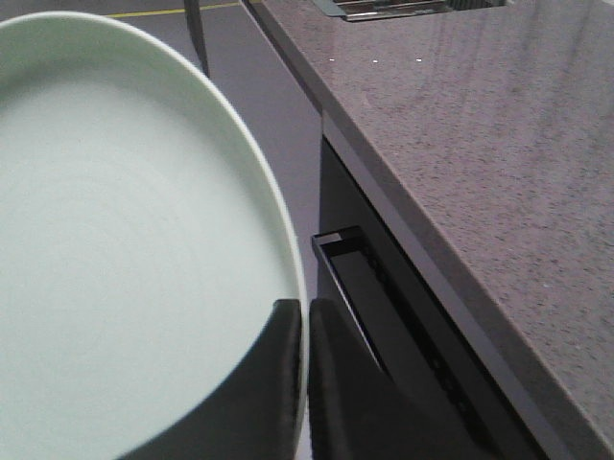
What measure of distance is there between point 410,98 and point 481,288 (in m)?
0.321

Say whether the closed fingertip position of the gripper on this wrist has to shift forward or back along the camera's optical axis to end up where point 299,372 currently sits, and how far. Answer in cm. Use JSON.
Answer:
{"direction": "back", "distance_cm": 2.3}

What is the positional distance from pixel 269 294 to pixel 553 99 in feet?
2.004

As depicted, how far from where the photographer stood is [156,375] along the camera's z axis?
0.148 meters

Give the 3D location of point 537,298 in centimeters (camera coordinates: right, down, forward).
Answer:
(18.2, 6.6, 37.0)

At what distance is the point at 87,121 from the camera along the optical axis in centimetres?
16.0

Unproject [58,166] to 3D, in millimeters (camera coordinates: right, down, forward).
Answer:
(-83, -16, 162)

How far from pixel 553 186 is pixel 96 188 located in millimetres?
452

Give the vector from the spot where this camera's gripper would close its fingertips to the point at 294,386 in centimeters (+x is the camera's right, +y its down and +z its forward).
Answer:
(-0.2, 0.1, -3.6)

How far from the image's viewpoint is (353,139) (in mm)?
589

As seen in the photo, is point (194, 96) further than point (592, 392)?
No

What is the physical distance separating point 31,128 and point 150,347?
86 millimetres

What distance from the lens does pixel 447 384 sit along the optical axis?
500 millimetres

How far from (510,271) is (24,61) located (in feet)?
1.195

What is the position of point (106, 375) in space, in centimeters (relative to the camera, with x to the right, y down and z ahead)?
(-6.3, 5.1, 15.2)

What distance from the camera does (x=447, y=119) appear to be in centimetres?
58.1

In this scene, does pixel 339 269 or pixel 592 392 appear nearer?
pixel 592 392

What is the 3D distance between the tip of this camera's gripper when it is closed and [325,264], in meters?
0.589

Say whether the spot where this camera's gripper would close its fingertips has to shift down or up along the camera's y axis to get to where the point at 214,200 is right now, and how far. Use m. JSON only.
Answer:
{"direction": "up", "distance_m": 0.034}

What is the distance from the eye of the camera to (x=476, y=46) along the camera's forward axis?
755 mm

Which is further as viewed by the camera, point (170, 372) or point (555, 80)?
point (555, 80)

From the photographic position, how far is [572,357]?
33.1cm

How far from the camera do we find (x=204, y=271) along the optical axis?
0.485 ft

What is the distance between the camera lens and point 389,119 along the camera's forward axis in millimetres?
581

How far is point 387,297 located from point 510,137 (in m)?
0.245

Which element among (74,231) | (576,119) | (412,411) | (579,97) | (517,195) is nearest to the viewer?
(412,411)

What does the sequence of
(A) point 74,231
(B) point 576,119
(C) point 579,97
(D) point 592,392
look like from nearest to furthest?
(A) point 74,231, (D) point 592,392, (B) point 576,119, (C) point 579,97
